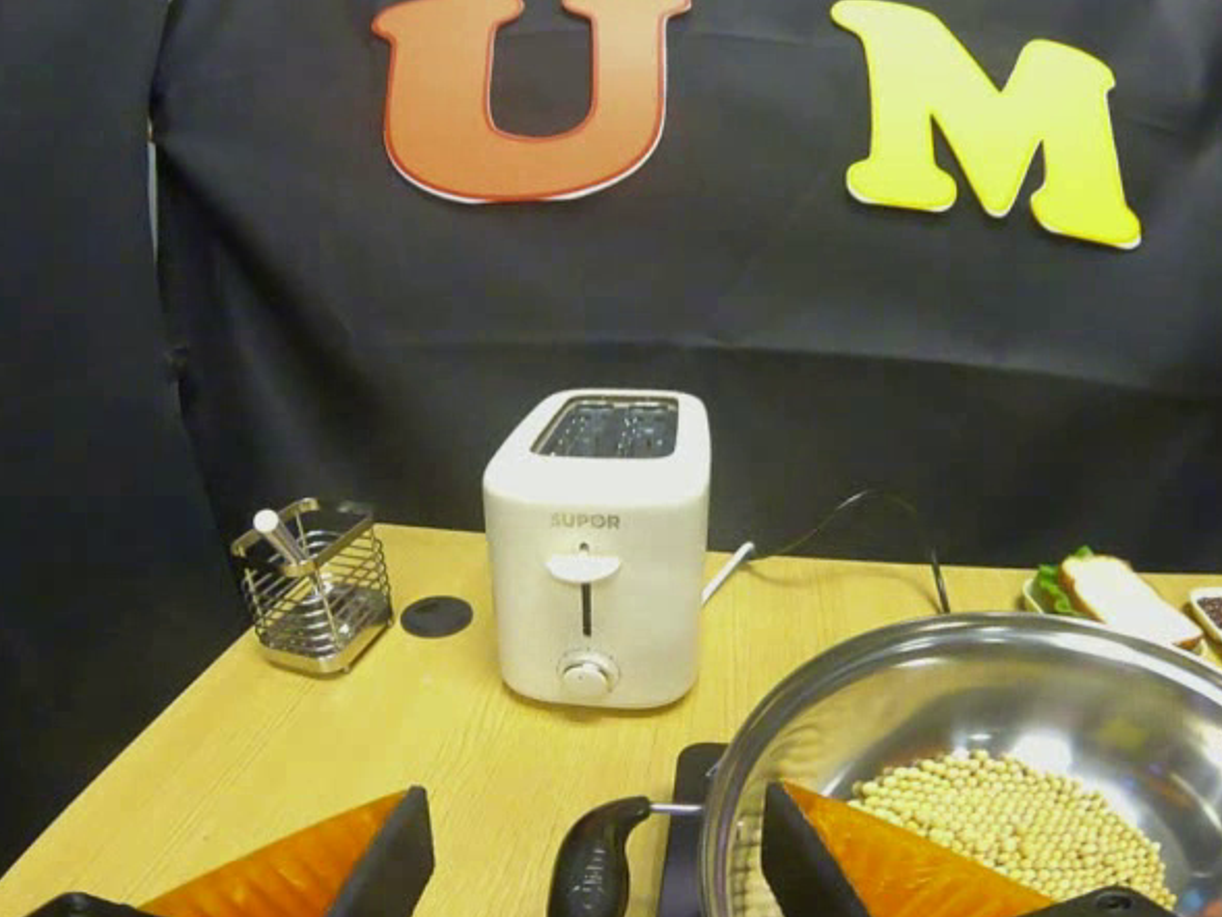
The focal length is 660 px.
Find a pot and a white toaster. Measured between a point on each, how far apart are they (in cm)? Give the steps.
Pot: pixel (1057, 691), depth ≈ 24.4 cm
White toaster: pixel (594, 488), depth ≈ 32.5 cm
Difference across the image ≈ 23.7 cm
Depth difference = 32.5 - 24.4 = 8.1 cm
Total distance = √(difference across the image² + depth difference²) = √(23.7² + 8.1²) = 25.0 cm
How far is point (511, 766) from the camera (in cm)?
33.2
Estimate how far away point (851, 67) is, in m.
0.46
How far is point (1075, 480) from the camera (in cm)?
58.2
